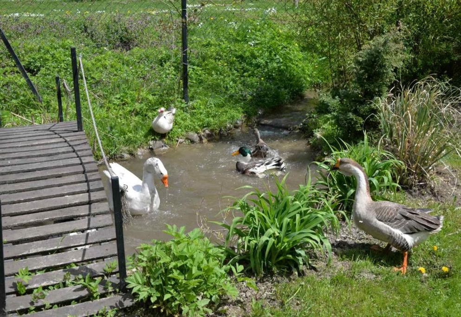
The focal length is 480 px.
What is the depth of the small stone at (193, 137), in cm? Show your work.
Opposite edges: (185, 137), (199, 137)
Real span ≈ 26.9 cm
Apparent span = 199 - 185 = 14 px
Depth = focal length * real span / apparent span = 480 * 26.9 / 14 = 922.3 cm
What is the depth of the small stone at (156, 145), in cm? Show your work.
Opposite edges: (148, 147), (166, 145)
Real span ≈ 34.2 cm
Apparent span = sqrt((166 - 148)^2 + (147 - 145)^2) = 18 px
Depth = focal length * real span / apparent span = 480 * 34.2 / 18 = 912.0 cm
